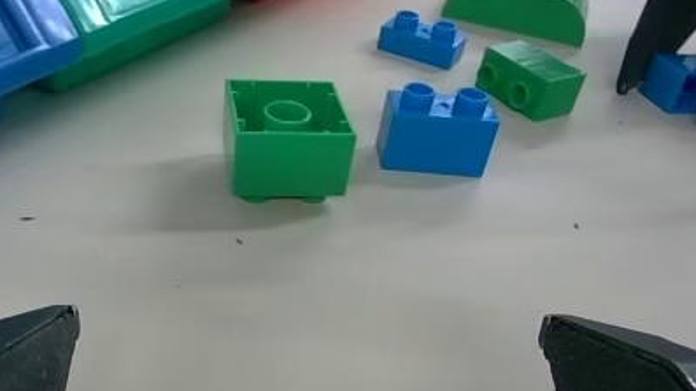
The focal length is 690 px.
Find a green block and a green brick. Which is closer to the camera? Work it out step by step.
Green block: at (290, 135), depth ~ 17.3 cm
Green brick: at (523, 78), depth ~ 24.1 cm
Comparison: 17.3 < 24.1
Closer: green block
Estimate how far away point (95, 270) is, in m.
0.162
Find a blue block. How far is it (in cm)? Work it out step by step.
Location: (433, 132)
Edges: (380, 124), (494, 134)
Size in pixels = sqrt((494 - 380)**2 + (134 - 124)**2) = 114 px
True size ~ 3.3 cm
Distance from the camera = focal length * true size / size in pixels = 690 * 3.3 / 114 = 20.0 cm
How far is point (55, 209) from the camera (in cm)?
17.8
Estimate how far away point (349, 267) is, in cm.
17.2
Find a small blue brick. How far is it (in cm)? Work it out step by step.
Location: (682, 83)
Edges: (687, 112), (691, 56)
Size in pixels = sqrt((691 - 687)**2 + (112 - 56)**2) = 56 px
True size ~ 2.0 cm
Distance from the camera = focal length * true size / size in pixels = 690 * 2.0 / 56 = 24.6 cm
